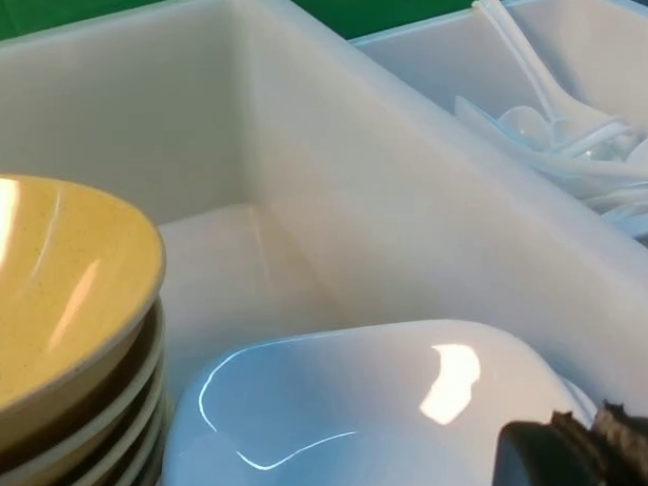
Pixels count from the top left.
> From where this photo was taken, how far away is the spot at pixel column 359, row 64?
49.7 centimeters.
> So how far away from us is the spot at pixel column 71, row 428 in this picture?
25.8 centimeters.
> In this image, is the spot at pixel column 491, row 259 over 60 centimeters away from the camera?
No.
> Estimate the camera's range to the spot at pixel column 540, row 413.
31.3 centimeters.
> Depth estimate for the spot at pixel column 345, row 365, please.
33.9 centimeters.
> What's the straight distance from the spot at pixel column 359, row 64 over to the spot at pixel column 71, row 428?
29.3 centimeters.
